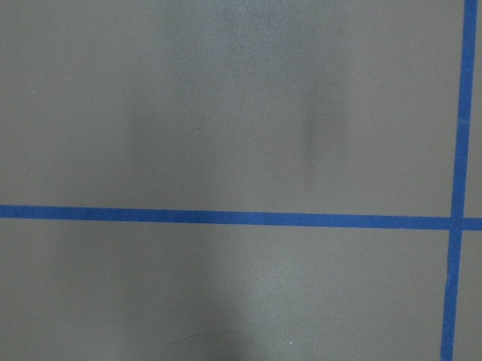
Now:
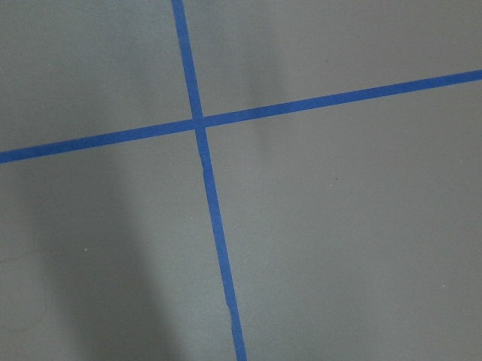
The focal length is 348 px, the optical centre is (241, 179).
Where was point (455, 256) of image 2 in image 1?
out of view
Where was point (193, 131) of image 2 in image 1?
[448, 231]
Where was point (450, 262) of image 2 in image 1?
out of view
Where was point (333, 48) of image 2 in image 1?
out of view
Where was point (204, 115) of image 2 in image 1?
[465, 216]
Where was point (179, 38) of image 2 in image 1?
[459, 122]
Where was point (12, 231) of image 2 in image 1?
[216, 302]
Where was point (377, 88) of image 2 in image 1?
out of view
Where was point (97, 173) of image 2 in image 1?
[326, 257]
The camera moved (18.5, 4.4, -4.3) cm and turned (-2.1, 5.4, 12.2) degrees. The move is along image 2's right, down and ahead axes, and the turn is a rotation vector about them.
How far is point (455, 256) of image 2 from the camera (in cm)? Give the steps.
Same point in image 1: out of view, so can't triangulate
Depth: about 37.3 cm
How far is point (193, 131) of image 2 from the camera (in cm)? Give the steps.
Same point in image 1: (448, 231)
Lens distortion: small
With the camera's turn undone = (448, 231) rotated by (2.1, -5.4, -12.2) degrees = (410, 177)
Shift in x = 410 - 193 = 217 px
Pixels from centre = 410 - 241 = 169 px
Depth = (focal length * move right - pixels from centre * move ahead) / shift = (348 * 18.5 - 169 * (-4.3)) / 217 = (6438 - (-726.7)) / 217 = 7164.7 / 217 = 33.0 cm
